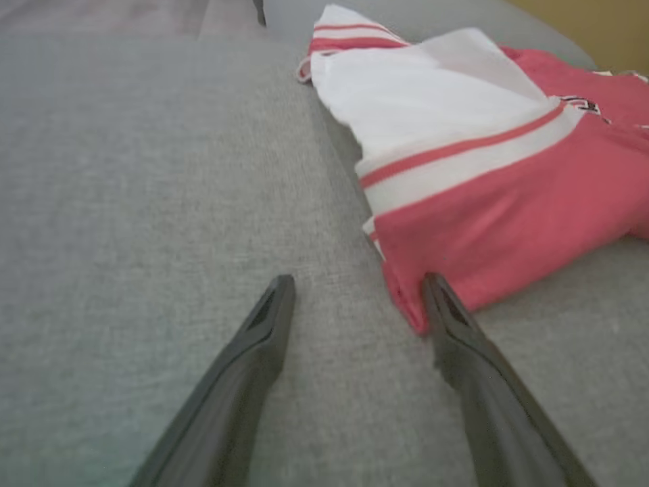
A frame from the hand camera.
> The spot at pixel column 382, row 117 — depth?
The depth is 13.5 centimeters.
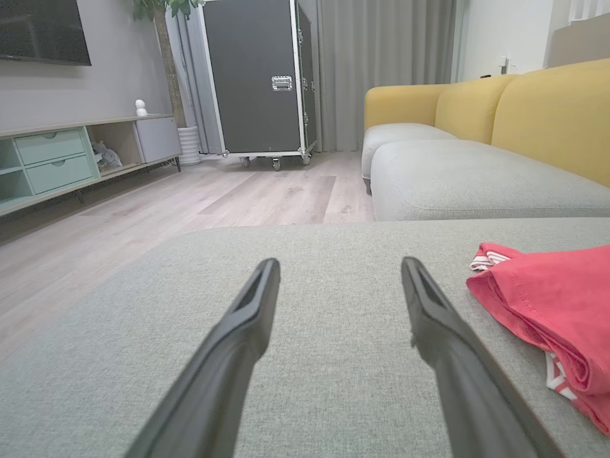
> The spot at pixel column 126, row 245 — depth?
The depth is 146.2 centimeters.
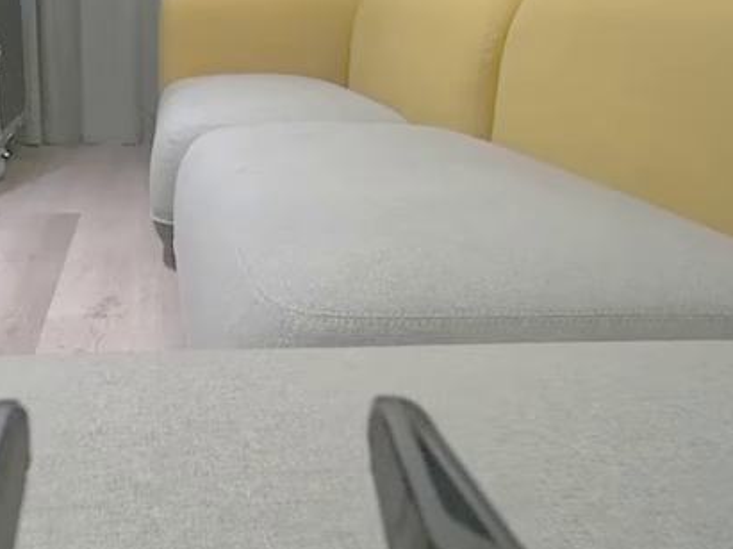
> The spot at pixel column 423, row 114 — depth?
The depth is 216.6 centimeters.
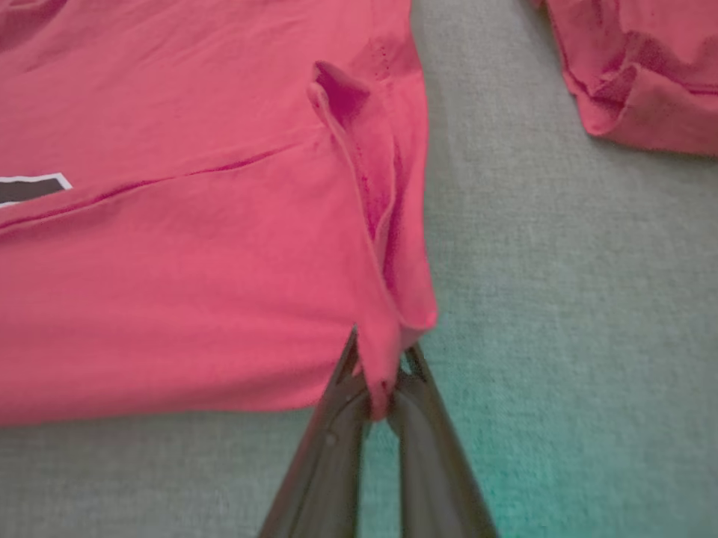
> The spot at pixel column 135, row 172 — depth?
The depth is 14.9 centimeters.
